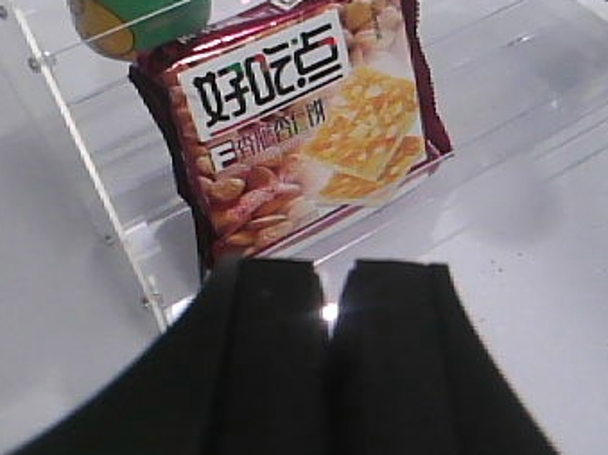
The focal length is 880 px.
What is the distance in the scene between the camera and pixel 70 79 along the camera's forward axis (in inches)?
21.64

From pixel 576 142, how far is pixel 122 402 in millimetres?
450

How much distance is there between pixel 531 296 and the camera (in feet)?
1.43

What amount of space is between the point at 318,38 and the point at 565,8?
0.820 ft

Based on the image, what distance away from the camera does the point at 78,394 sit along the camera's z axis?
1.385 feet

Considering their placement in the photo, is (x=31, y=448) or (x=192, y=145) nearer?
(x=31, y=448)

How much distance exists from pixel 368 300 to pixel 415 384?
0.059 ft

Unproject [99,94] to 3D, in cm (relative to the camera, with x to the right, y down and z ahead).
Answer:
(-12.5, -8.2, 53.9)

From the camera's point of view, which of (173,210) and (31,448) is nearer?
(31,448)

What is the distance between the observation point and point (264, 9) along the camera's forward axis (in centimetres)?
39.1

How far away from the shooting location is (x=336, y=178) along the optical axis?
1.416 ft

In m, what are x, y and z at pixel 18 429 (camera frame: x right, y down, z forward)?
(-0.127, 0.089, 0.414)

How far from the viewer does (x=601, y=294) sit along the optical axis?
43.5cm

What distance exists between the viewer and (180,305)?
442 millimetres

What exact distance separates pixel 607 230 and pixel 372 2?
175 mm

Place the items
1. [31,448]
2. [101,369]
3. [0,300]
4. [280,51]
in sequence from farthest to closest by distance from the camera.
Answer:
[0,300], [101,369], [280,51], [31,448]

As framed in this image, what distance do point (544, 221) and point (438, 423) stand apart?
0.40 metres

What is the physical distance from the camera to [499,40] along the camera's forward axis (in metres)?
0.55

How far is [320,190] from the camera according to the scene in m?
0.43

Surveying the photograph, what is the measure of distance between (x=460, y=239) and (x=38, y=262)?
220mm

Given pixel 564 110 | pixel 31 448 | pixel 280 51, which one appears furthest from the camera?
pixel 564 110

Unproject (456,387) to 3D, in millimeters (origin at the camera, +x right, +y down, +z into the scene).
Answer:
(16, 16, 92)
